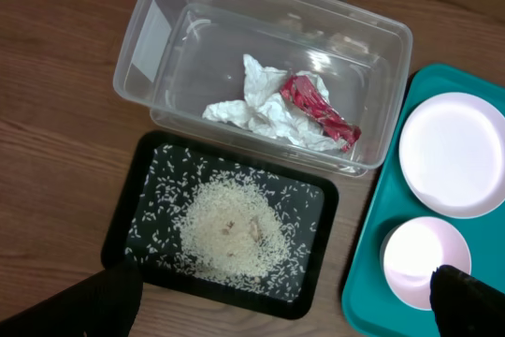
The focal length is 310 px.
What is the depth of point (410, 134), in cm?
45.8
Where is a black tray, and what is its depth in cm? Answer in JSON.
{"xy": [159, 276], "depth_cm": 40.7}
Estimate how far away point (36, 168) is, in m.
0.41
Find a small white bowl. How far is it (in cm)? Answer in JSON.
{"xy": [425, 244], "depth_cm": 44.6}
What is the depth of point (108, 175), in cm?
41.7
